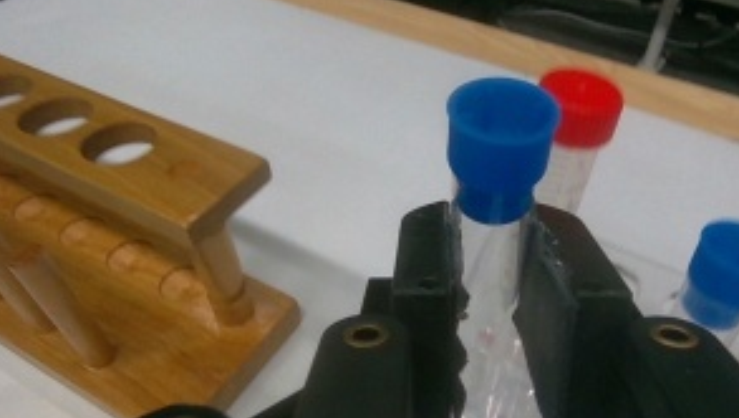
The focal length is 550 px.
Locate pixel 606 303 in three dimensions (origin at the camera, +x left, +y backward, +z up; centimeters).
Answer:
(-3.2, -7.0, -1.3)

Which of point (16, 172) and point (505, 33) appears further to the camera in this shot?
point (505, 33)

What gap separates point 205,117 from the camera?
347 millimetres

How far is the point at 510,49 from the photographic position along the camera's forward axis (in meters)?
0.45

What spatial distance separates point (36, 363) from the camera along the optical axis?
0.22 metres

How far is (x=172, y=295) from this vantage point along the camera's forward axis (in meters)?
0.23

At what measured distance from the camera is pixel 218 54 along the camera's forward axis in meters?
0.41

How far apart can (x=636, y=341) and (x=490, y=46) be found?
1.379 ft

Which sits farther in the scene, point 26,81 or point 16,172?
point 16,172

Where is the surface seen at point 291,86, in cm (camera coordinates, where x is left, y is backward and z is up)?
(5.0, -37.0, 8.0)

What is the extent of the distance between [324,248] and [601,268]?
0.19m

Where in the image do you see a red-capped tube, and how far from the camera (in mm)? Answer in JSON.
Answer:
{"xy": [578, 119], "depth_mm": 121}

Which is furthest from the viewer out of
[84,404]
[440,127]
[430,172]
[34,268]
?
[440,127]

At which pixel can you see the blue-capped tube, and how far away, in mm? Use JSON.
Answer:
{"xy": [500, 167], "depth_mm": 64}

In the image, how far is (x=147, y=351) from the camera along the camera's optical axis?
0.21m

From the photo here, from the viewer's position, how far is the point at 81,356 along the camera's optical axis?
20.0 centimetres

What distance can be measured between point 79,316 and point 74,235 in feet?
0.26

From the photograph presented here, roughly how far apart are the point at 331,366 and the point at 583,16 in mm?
2059

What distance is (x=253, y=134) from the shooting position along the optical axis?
0.33 metres
